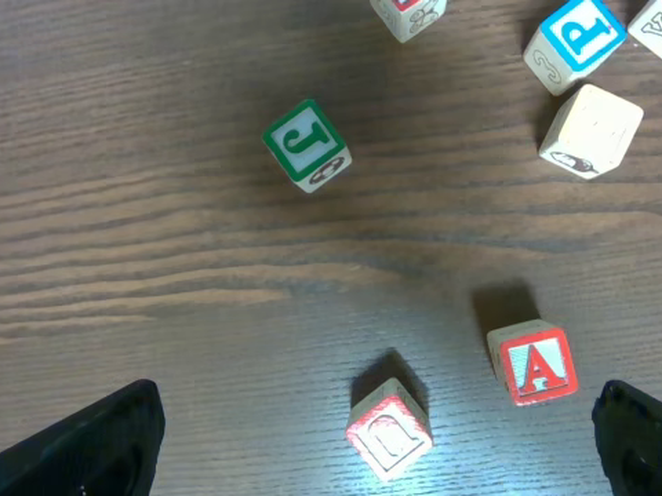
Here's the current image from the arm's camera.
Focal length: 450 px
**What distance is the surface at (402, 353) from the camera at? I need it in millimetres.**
Close to 229 millimetres.

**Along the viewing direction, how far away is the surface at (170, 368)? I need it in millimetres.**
Depth: 246 millimetres.

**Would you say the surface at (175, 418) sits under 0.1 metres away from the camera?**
No.

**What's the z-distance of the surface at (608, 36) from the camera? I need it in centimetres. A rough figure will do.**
Maybe 19 centimetres.

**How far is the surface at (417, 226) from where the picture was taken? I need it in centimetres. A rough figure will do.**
It's 23 centimetres away.

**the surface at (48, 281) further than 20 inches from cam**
No.

